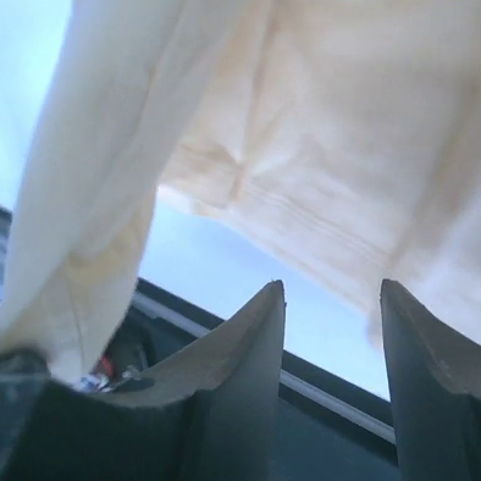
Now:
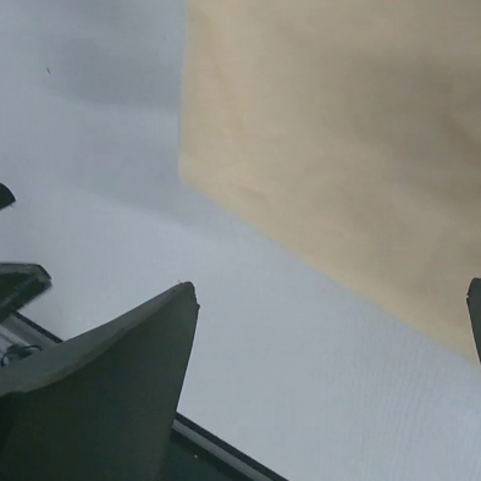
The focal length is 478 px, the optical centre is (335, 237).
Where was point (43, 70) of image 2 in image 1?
out of view
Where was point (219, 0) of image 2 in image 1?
out of view
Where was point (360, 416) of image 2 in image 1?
out of view
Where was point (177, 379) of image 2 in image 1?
on the gripper
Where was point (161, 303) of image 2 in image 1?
on the gripper
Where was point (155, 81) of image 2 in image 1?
out of view
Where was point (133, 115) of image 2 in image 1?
out of view
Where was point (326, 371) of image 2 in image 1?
out of view
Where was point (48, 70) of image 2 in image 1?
out of view
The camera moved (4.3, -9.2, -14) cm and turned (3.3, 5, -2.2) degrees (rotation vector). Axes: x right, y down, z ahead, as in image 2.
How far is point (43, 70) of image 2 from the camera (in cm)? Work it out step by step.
Same point in image 1: out of view, so can't triangulate
Depth by eye ≈ 36.6 cm
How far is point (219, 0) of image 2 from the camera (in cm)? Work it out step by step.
Same point in image 1: out of view, so can't triangulate
Depth by eye ≈ 26.0 cm
